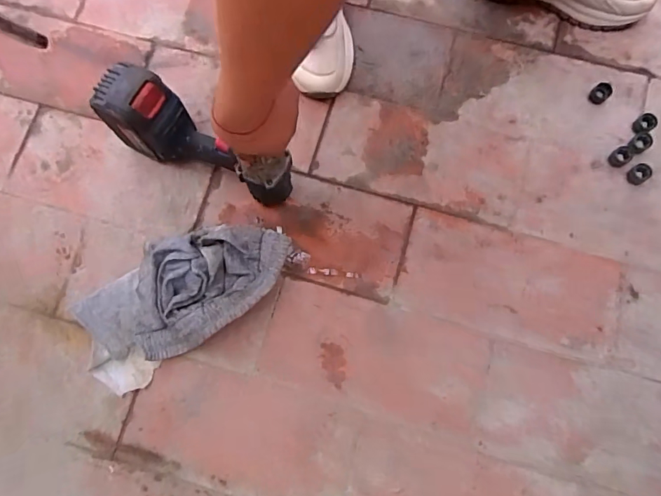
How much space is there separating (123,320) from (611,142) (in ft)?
2.435

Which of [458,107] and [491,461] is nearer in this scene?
[491,461]

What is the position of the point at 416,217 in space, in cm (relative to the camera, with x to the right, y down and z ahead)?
(12.4, -4.5, 63.8)

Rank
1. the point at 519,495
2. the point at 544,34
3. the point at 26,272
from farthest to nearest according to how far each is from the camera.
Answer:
the point at 544,34, the point at 26,272, the point at 519,495

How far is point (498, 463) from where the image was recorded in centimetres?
56.0

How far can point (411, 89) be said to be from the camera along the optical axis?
2.247 ft

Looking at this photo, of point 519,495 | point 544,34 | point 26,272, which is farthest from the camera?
point 544,34

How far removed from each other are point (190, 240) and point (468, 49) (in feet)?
1.692

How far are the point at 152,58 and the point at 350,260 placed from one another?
0.452 metres

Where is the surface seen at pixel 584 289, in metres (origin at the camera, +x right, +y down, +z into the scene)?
(0.348, 0.057, 0.602)

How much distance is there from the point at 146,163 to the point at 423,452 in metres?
0.570

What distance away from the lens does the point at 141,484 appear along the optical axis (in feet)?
1.866

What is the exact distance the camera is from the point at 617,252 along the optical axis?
0.623 m

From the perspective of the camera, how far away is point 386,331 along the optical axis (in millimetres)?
605

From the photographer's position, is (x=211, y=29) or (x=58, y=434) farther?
(x=211, y=29)

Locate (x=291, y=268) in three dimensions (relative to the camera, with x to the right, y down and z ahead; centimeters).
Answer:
(-5.6, 2.9, 62.9)

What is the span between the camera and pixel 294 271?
0.627 meters

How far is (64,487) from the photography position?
56.7 cm

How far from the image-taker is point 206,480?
0.567 meters

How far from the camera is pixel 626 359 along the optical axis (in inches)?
23.02

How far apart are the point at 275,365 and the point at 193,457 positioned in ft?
0.521

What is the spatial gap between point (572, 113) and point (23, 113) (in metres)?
0.845
